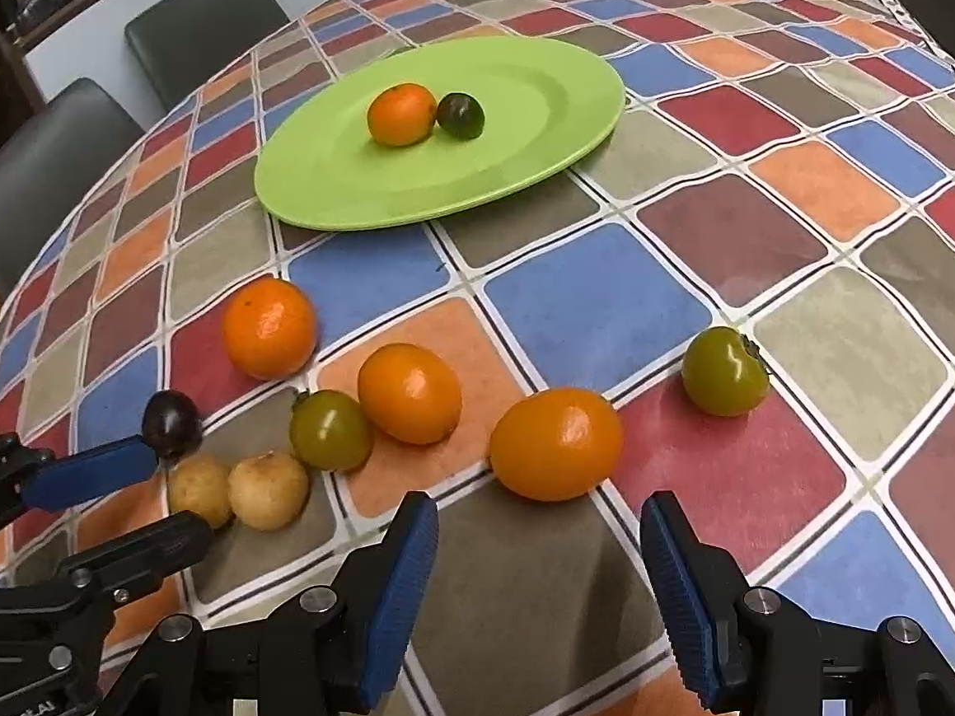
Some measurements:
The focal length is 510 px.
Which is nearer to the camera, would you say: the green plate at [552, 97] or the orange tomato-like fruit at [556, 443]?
The orange tomato-like fruit
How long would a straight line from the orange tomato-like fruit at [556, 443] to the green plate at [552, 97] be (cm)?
Roughly 23 cm
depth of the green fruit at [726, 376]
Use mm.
Roughly 145 mm
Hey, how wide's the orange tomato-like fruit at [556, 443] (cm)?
Roughly 4 cm
